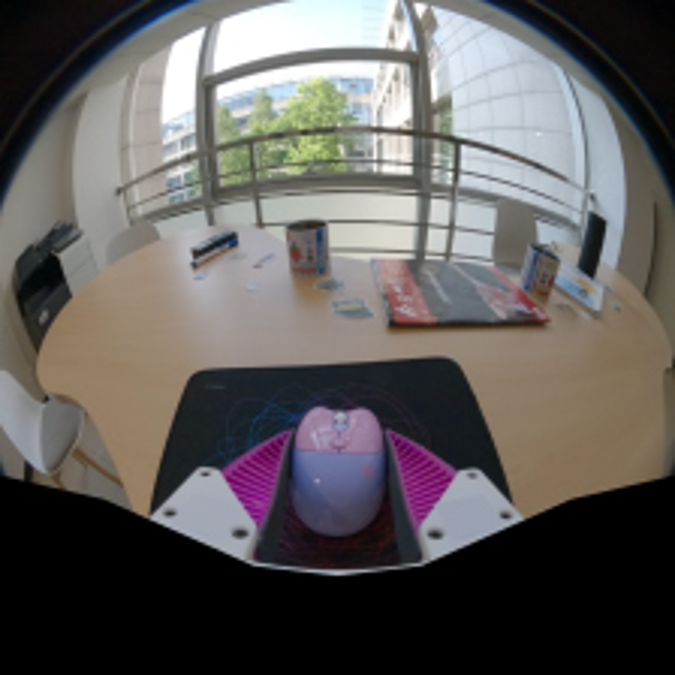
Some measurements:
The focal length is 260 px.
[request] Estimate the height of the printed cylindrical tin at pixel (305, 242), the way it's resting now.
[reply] around 8.2cm
